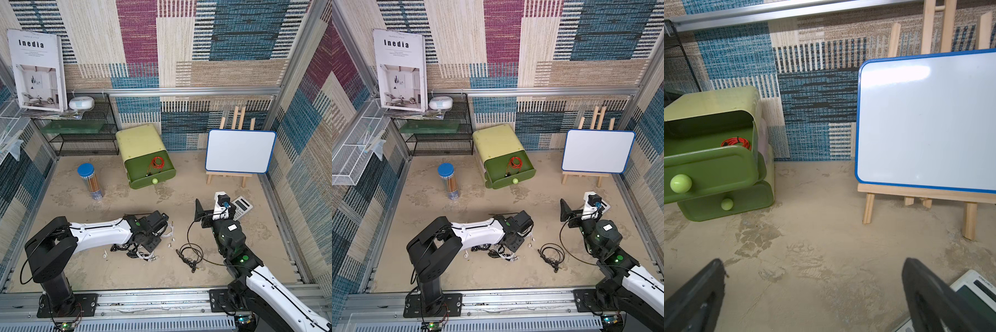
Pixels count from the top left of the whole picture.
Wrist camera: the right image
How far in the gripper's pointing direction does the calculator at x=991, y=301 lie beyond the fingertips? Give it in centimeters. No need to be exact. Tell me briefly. Approximately 9 centimetres.
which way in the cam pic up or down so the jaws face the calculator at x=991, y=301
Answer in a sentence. Move down in the image.
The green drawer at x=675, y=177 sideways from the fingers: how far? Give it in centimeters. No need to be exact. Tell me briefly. 19 centimetres to the left, roughly.
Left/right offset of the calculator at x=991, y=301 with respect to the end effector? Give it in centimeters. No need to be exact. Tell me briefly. 24 centimetres to the right, roughly.
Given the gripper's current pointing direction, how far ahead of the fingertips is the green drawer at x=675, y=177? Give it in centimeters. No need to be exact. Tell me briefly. Looks like 16 centimetres.
